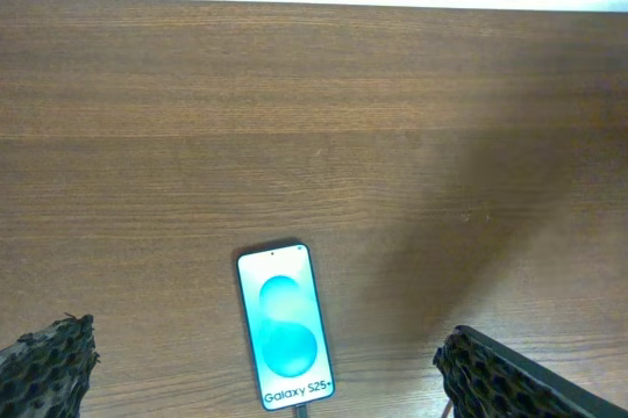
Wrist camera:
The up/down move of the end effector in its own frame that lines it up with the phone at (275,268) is 5.9 in down.
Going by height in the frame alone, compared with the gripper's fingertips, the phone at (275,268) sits higher.
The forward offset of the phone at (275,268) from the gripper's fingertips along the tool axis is 9.7 in.
